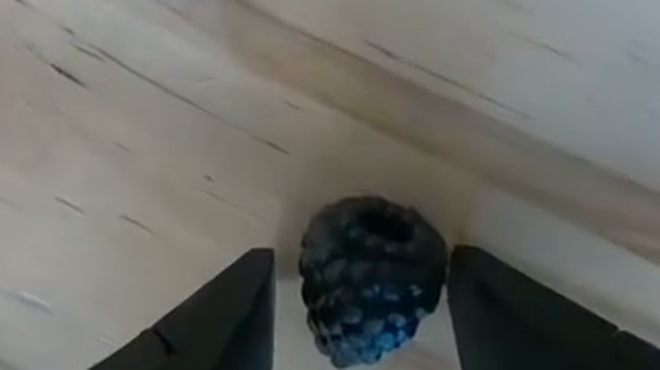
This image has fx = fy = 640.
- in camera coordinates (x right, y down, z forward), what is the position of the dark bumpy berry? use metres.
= (0.008, 0.016, 0.095)
